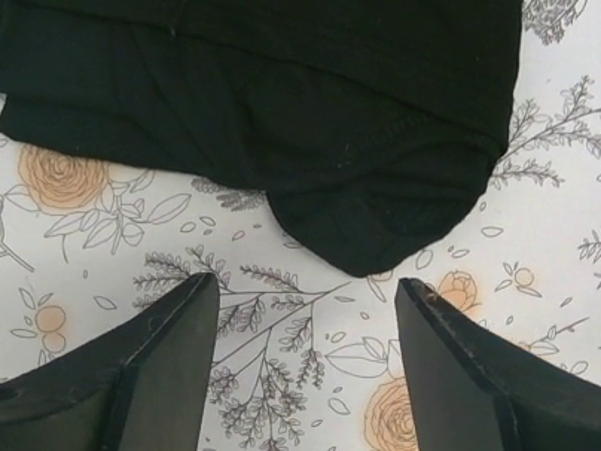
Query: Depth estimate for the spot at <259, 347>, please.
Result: About 24.4 cm.
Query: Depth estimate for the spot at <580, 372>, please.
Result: About 24.1 cm.
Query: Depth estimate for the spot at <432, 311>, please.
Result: About 11.7 cm.
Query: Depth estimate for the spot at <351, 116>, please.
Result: About 22.8 cm.
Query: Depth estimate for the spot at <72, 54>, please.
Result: About 23.4 cm.
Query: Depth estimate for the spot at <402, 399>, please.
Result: About 24.2 cm.
